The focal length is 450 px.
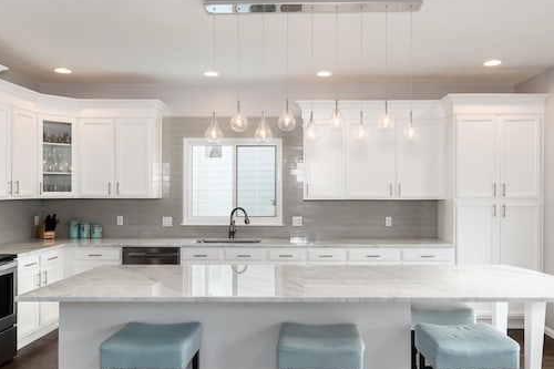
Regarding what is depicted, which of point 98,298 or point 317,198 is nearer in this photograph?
point 98,298

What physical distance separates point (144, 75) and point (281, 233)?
2.30 meters

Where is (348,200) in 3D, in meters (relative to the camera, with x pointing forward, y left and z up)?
(5.09, -0.81, -0.18)

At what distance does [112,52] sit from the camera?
4.14 m

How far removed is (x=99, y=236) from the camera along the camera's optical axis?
521 cm

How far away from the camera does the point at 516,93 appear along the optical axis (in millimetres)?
4977

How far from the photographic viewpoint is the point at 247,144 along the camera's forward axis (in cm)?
536

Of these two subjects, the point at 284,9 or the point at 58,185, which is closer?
the point at 284,9

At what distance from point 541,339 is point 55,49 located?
14.1 ft

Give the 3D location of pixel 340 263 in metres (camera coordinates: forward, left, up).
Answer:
(4.58, -0.65, -0.80)

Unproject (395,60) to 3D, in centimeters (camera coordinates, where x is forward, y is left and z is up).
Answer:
(428, -112, 118)

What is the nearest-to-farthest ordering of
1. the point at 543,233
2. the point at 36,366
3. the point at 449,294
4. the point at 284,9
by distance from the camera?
the point at 449,294, the point at 284,9, the point at 36,366, the point at 543,233

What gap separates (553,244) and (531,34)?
207 centimetres

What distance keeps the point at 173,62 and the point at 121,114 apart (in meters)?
1.01

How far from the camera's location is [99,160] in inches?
199

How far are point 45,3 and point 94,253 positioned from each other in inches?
99.0

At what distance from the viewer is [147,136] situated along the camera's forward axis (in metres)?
5.02

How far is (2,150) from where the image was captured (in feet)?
13.7

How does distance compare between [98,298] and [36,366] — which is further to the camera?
[36,366]

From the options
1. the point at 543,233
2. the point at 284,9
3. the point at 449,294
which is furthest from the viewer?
the point at 543,233

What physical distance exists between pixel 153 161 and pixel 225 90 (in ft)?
3.82

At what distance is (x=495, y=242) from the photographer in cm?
452

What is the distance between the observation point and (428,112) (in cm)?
487
